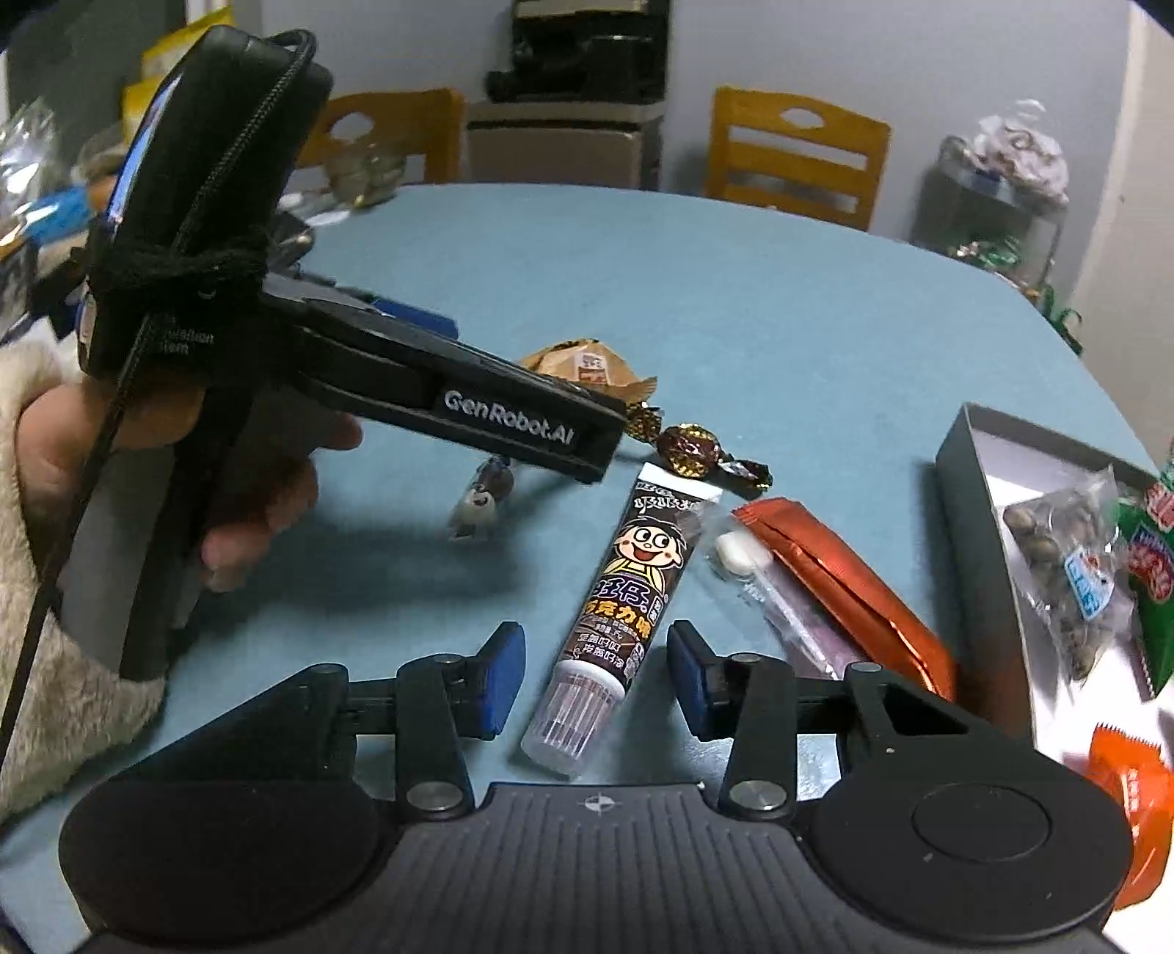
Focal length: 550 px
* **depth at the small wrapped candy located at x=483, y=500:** 20.9 centimeters.
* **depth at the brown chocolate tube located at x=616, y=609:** 16.3 centimeters.
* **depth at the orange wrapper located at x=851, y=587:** 17.1 centimeters.
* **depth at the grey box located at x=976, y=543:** 17.6 centimeters.
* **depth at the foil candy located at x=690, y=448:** 22.2 centimeters.
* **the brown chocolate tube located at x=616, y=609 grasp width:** 2.4 centimeters.
